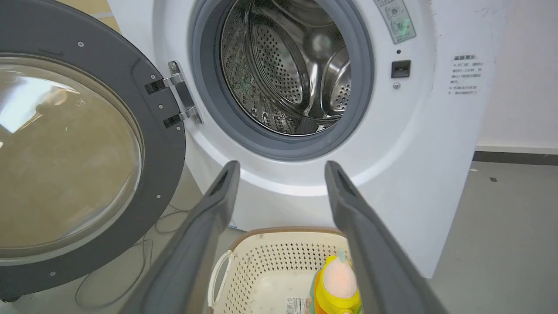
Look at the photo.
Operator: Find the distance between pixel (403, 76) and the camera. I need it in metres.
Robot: 0.281m
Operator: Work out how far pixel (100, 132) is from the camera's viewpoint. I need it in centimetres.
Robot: 35.9cm
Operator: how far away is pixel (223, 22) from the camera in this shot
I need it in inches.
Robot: 15.1in
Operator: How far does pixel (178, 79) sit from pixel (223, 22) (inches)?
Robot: 5.9in
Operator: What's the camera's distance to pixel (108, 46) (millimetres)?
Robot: 339mm
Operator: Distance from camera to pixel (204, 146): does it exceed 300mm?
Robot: yes
